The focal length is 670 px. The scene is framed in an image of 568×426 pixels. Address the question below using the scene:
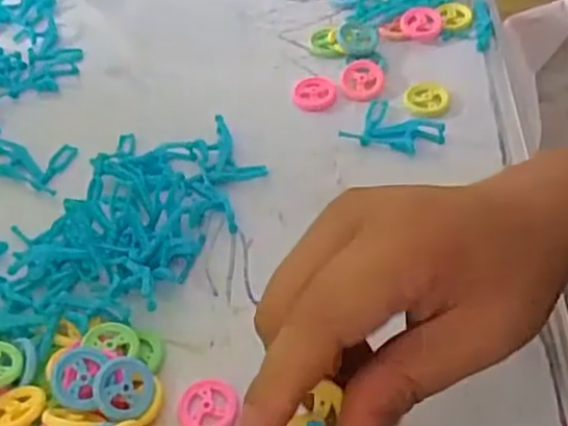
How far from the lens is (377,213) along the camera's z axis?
215 millimetres

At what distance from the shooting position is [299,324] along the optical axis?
0.203 m

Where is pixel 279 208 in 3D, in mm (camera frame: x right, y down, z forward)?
(-3, -2, 407)

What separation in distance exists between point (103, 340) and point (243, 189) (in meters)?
0.127

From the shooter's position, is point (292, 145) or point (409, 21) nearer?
point (292, 145)

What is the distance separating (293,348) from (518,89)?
605mm

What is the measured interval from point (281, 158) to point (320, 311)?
0.796ft

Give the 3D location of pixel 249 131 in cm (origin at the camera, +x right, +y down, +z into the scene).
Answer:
(-2.3, -5.4, 45.0)

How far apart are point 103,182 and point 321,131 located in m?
0.146

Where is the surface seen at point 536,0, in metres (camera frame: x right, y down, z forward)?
(0.529, -0.445, 1.451)

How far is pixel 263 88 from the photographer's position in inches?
19.07

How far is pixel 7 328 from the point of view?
13.74 inches

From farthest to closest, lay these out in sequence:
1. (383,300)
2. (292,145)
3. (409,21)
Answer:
1. (409,21)
2. (292,145)
3. (383,300)

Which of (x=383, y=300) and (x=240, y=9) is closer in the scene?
(x=383, y=300)

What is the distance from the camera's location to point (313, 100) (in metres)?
0.468

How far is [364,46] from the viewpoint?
1.595 ft

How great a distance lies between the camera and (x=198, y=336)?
1.175 ft

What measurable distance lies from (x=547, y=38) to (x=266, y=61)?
0.370m

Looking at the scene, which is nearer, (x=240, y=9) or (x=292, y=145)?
(x=292, y=145)

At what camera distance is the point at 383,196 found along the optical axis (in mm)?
223

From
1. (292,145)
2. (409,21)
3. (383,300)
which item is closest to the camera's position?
(383,300)

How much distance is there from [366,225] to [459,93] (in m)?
0.276

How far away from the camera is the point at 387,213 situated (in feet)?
0.700
